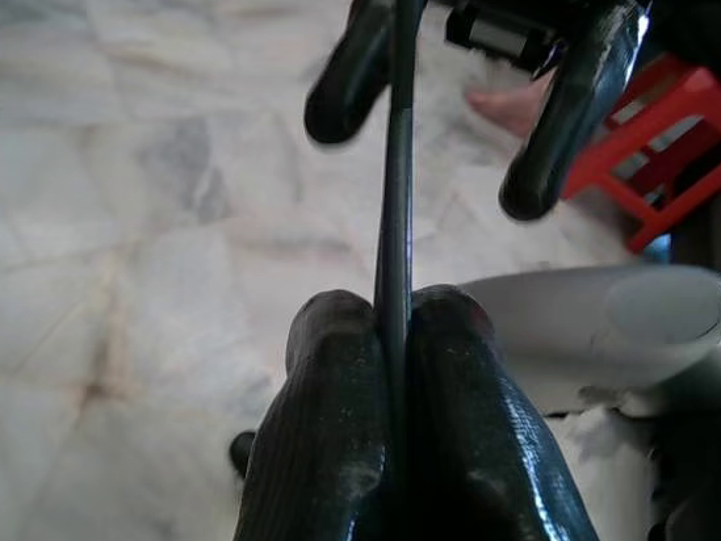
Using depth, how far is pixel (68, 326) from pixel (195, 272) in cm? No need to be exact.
21
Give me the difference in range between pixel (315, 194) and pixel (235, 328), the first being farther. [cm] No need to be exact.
21
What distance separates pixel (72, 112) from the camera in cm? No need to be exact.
95
